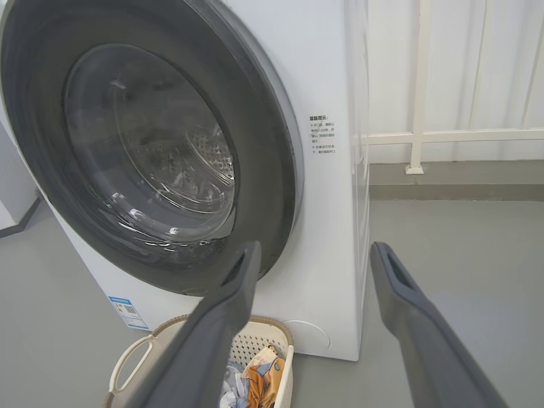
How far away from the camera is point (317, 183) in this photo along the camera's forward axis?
0.360m

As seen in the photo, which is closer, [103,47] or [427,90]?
[103,47]

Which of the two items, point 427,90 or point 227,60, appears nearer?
point 227,60

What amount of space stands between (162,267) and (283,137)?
343 mm

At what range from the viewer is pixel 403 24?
0.885 m

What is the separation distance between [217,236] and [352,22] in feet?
1.108

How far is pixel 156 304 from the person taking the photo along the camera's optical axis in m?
0.637

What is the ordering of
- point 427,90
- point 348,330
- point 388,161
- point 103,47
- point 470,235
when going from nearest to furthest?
point 103,47 → point 348,330 → point 470,235 → point 427,90 → point 388,161

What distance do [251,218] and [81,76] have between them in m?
0.315

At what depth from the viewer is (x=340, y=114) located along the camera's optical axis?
30.7 cm

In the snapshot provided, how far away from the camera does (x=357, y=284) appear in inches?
17.35

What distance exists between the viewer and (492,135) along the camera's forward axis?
948 millimetres

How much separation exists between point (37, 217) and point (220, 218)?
153.2cm

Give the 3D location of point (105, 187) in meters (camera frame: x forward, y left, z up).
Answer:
(0.512, 0.283, 0.028)

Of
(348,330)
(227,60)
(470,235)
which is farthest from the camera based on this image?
(470,235)

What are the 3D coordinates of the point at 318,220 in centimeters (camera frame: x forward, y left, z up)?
(38.8, -6.5, -2.4)

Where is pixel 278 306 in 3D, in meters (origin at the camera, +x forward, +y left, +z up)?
(0.510, -0.011, -0.185)

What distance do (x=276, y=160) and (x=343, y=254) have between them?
182mm

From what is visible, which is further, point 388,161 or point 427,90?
point 388,161

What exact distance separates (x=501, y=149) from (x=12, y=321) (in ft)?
5.807

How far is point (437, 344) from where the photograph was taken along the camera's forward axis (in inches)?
2.35

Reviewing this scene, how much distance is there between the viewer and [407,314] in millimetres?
69

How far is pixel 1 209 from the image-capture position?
53.10 inches
